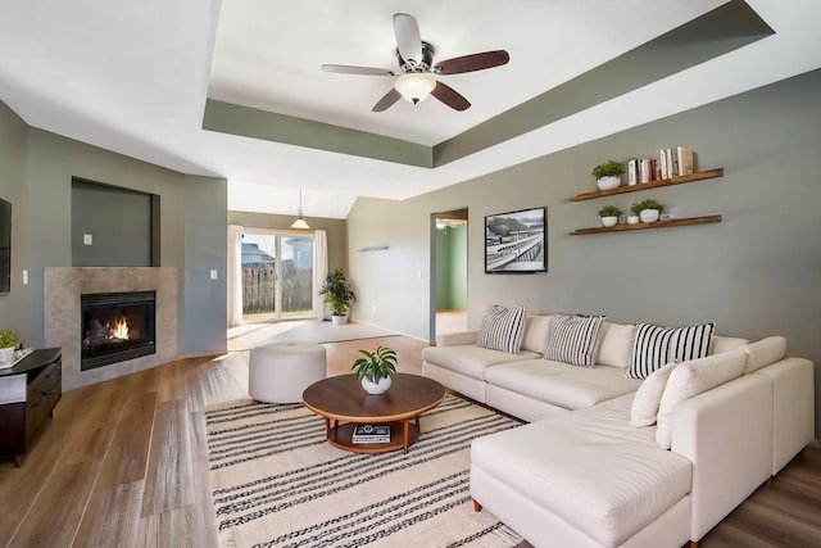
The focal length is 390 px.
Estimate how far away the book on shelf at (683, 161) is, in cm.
304.1
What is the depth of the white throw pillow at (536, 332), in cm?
373.9
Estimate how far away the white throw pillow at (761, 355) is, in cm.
222.4
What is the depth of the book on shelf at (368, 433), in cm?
255.9
